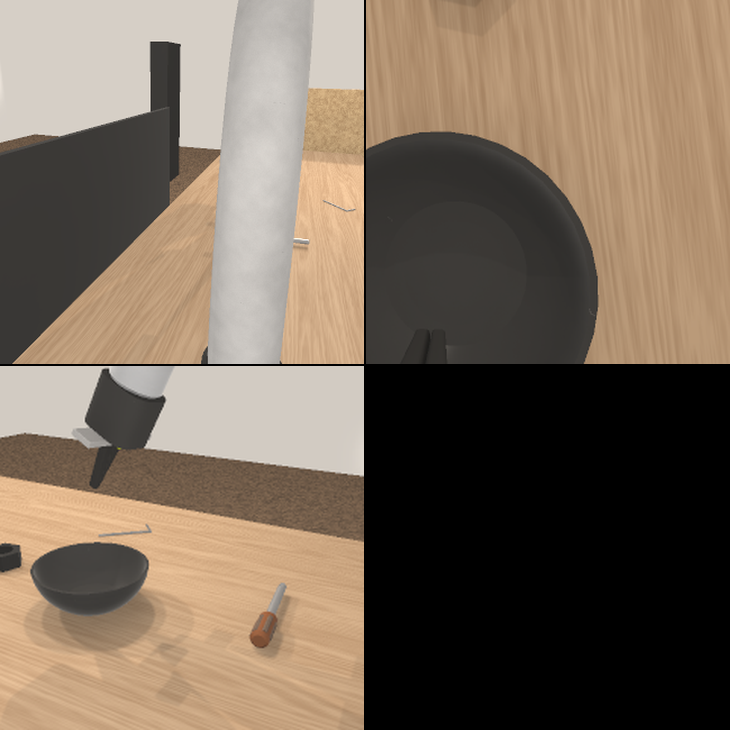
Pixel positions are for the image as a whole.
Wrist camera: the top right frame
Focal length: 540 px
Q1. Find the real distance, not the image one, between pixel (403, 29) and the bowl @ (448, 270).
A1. The Euclidean distance from pixel (403, 29) to the bowl @ (448, 270) measures 11.5 cm.

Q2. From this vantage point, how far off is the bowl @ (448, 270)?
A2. The bowl @ (448, 270) sits 24.4 cm from the camera.

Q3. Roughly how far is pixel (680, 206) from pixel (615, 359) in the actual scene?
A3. A straight line from pixel (680, 206) to pixel (615, 359) would be 7.5 cm long.

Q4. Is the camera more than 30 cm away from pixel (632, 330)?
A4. no

